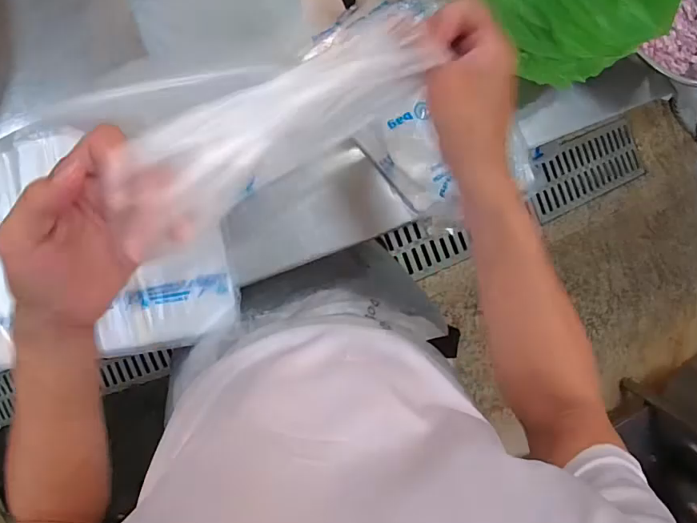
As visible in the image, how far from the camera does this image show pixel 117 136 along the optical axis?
226 millimetres

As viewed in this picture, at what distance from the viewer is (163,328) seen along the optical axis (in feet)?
1.74

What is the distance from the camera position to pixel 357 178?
540 mm

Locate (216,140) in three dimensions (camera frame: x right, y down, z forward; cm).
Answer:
(-6.7, -6.4, 24.6)

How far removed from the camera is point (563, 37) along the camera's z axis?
0.34 metres

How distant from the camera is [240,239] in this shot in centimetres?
53.0

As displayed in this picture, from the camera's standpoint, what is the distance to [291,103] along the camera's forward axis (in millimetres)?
261

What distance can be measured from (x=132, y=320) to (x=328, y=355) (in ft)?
0.90

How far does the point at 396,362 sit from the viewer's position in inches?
14.90

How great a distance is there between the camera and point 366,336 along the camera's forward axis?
0.40 meters

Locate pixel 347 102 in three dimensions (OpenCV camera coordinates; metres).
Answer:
(0.002, -0.094, 0.283)

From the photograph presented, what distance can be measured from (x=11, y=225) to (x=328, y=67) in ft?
0.64

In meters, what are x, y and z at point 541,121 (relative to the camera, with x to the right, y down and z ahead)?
(0.236, -0.162, 0.537)

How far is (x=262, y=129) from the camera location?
257 millimetres
